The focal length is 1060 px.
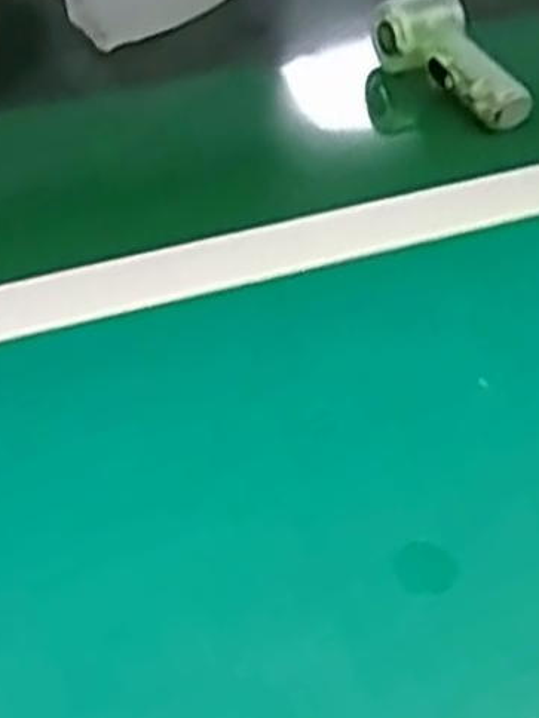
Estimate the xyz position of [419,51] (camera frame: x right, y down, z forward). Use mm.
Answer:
(93, -192, 696)

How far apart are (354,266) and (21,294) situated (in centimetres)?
16.7

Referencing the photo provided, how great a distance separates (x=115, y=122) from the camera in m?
0.780

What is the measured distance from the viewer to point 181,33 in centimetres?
77.2

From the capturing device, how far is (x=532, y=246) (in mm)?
549

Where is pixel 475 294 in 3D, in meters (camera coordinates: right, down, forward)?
(0.101, -0.031, 0.536)

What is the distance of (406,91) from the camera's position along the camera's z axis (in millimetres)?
716

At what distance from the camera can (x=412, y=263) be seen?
545 mm

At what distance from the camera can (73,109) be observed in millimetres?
748

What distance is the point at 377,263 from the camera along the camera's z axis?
54.4 cm

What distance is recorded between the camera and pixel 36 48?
84.3 centimetres

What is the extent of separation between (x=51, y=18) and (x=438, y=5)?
320 millimetres

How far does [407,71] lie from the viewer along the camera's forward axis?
70.2cm

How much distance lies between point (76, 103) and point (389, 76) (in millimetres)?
213

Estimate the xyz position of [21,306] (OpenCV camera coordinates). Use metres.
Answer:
(-0.124, -0.026, 0.527)
